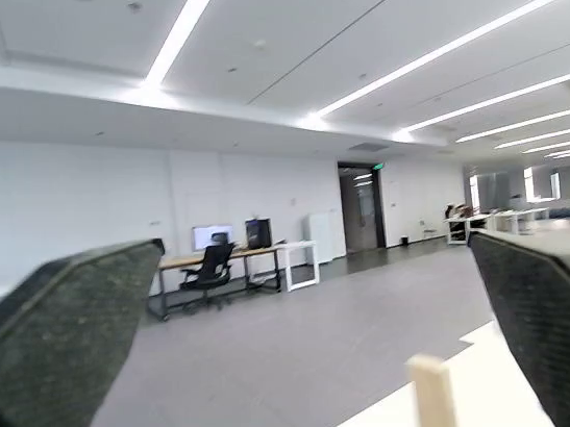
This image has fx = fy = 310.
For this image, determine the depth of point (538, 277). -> 6cm
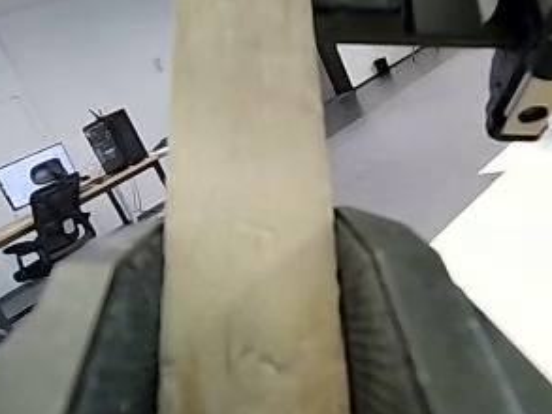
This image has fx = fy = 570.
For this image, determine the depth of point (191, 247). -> 9cm
